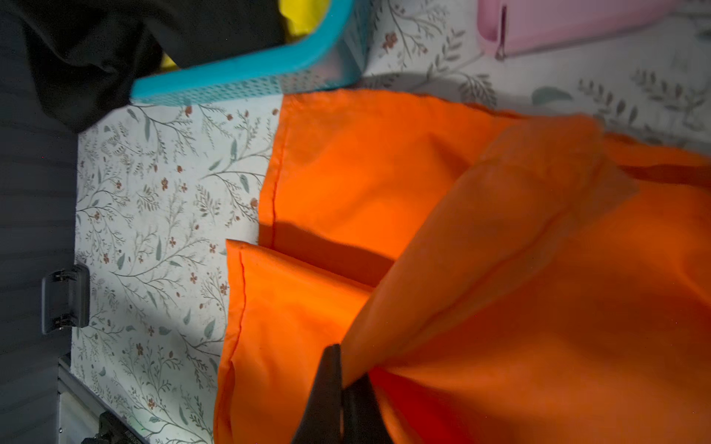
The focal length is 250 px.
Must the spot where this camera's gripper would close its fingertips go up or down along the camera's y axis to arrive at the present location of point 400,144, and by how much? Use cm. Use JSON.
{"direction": "up", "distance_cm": 10.5}

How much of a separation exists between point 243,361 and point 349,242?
184 mm

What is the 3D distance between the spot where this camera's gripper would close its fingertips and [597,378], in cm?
13.9

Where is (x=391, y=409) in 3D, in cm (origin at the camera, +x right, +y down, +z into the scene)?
(1.9, 7.1, 9.9)

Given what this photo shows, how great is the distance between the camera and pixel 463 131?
0.181 m

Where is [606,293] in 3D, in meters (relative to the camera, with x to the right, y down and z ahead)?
(0.142, 0.038, 0.135)

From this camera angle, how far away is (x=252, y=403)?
0.868ft

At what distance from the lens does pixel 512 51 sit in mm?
162

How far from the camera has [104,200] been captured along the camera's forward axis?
43.2cm

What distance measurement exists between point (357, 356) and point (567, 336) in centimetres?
13.2

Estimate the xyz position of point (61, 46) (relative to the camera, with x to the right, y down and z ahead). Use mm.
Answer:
(-202, -114, 176)

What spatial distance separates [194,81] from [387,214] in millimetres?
162

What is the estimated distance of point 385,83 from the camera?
21.5 cm

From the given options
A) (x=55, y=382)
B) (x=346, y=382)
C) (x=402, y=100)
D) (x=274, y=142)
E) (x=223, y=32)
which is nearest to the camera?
(x=346, y=382)

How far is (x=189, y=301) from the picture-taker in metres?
0.336

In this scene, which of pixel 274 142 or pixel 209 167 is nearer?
pixel 274 142

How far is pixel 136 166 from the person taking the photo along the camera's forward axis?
1.270 feet

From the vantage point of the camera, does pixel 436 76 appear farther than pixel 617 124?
Yes

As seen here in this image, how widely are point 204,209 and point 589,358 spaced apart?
372 millimetres

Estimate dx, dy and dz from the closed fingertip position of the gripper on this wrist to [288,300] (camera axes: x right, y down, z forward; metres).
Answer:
(-0.057, 0.025, 0.151)

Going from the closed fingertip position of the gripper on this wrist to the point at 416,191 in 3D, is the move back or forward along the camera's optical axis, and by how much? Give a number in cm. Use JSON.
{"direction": "forward", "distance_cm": 9.9}

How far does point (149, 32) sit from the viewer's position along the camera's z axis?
18.2 centimetres

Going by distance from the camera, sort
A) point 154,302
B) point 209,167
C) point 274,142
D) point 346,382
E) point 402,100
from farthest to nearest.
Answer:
point 154,302 → point 209,167 → point 274,142 → point 402,100 → point 346,382

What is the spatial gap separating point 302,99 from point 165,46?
0.110m

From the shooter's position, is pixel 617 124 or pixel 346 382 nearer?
pixel 346 382

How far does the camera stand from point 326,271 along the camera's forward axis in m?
0.215
